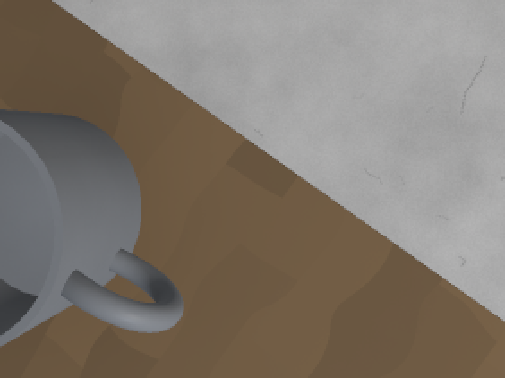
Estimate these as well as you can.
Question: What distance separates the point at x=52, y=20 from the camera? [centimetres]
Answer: 30.2

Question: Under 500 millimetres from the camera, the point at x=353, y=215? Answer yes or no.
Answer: yes

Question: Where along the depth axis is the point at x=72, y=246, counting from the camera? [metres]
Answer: 0.230

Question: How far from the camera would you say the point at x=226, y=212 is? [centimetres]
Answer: 29.7

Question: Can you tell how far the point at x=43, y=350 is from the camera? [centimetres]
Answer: 31.4

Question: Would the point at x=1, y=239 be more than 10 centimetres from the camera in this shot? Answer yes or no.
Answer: yes

